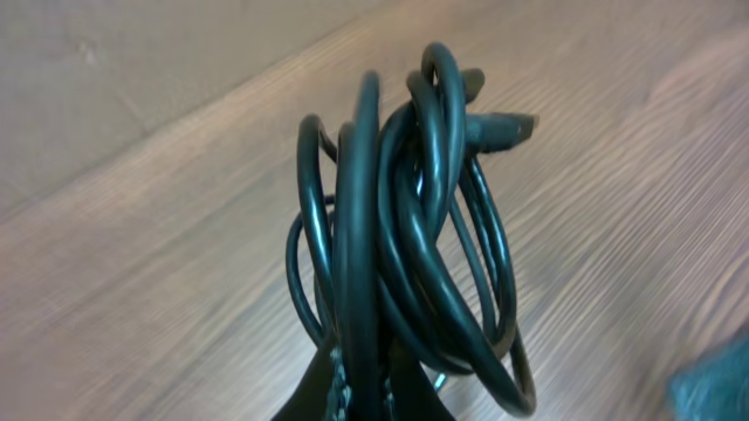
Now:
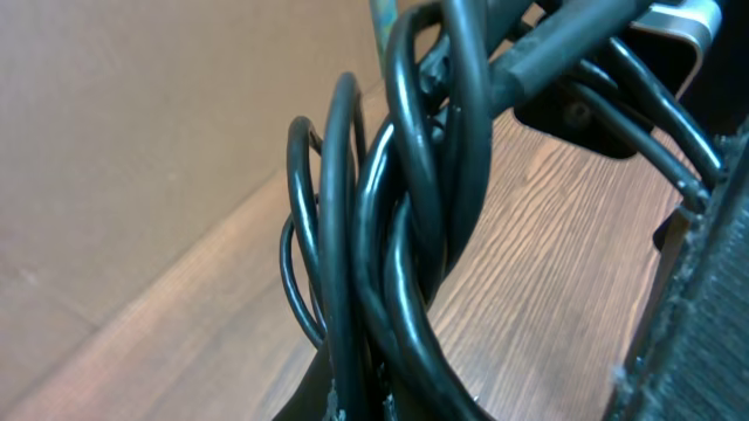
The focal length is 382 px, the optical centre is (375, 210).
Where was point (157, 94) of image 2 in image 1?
out of view
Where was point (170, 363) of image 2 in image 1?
[220, 186]
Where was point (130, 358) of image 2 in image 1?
[180, 172]
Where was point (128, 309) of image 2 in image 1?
[181, 124]
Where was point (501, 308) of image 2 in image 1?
[584, 224]
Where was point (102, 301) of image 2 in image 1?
[157, 107]
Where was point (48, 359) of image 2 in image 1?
[100, 151]
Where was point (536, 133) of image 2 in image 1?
[675, 48]
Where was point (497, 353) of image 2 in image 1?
[569, 267]
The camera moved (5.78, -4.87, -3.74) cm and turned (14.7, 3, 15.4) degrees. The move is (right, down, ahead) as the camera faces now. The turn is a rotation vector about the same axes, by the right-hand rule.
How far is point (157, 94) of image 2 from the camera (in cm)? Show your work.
Match in image 1: out of view, so can't triangulate
Depth by eye ≈ 46.9 cm
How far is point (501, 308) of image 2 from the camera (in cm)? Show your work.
Match in image 1: (584, 224)
Lens distortion: small
Corrected for the turn = (584, 224) rotated by (-14.7, -3, -15.4) degrees = (573, 268)
Shift in x = 573 − 501 = 72 px
Pixels from centre = 573 − 375 = 198 px
Depth = (focal length × move right − pixels from centre × move ahead) ÷ shift = (382 × 5.78 − 198 × (-3.74)) ÷ 72 = (2207.96 − (-740.52)) ÷ 72 = 2948.48 ÷ 72 = 41.0 cm
